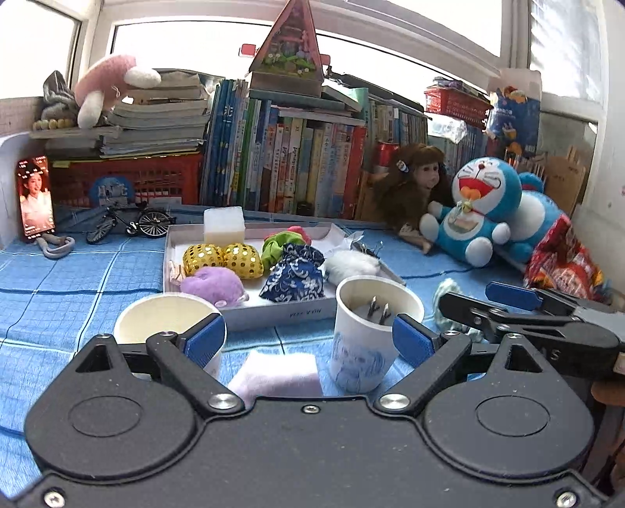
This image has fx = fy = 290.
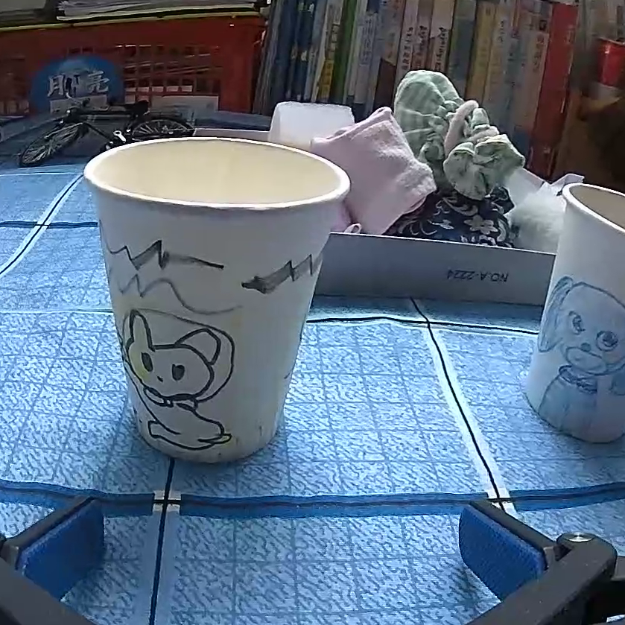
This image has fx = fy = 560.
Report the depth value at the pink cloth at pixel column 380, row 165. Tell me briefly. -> I'd estimate 287 mm.
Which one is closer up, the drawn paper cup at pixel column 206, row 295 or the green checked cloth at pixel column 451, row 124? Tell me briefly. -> The drawn paper cup, it seems.
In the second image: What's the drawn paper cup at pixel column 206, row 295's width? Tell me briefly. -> Close to 60 mm.
